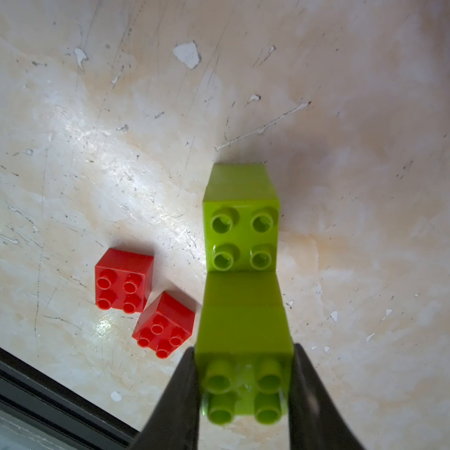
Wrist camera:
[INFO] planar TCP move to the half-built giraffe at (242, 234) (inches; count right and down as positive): [+0.0, -1.4]
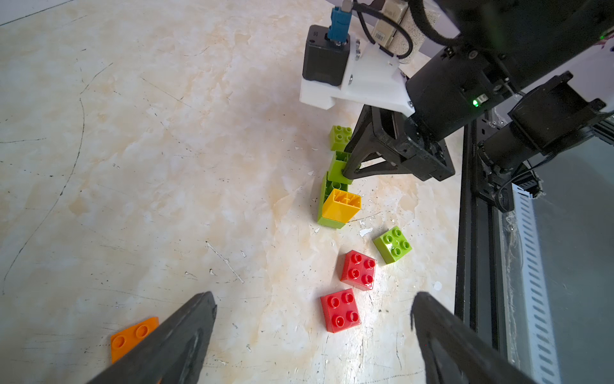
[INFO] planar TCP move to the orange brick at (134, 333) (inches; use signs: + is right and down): [-5.8, +3.9]
